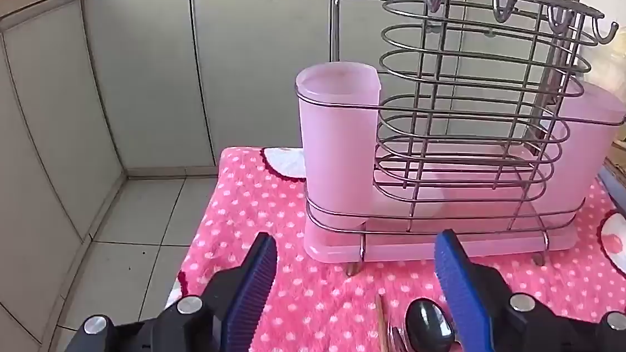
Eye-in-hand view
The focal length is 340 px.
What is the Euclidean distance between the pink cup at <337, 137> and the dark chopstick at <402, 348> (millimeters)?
167
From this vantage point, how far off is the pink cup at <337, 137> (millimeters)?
235
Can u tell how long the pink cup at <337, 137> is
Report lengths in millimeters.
136
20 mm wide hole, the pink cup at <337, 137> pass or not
No.
